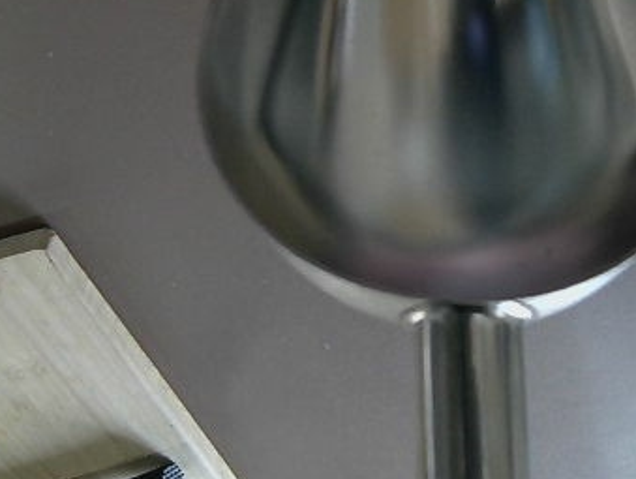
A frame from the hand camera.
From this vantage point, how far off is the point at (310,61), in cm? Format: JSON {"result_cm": 11.6}
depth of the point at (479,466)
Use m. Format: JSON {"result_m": 0.101}
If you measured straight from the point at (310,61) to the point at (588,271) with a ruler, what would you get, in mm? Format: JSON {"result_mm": 46}
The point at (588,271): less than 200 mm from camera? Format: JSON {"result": true}
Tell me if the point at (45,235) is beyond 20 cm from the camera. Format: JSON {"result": true}
